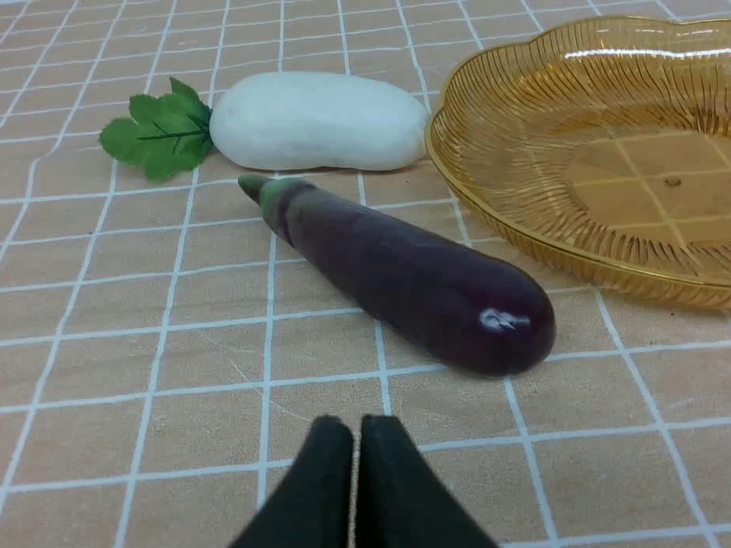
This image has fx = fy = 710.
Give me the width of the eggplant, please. 0.039 m, roughly.
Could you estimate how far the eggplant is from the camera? Approximately 0.245 m.
